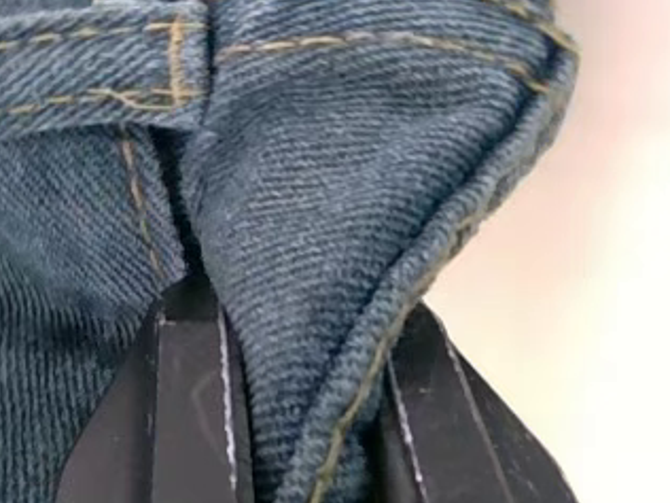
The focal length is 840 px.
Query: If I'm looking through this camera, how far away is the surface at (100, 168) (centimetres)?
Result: 9 centimetres
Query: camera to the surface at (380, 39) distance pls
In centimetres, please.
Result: 8 centimetres
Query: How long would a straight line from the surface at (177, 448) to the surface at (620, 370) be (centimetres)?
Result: 8 centimetres
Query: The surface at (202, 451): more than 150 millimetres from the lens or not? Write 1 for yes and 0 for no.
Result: 0
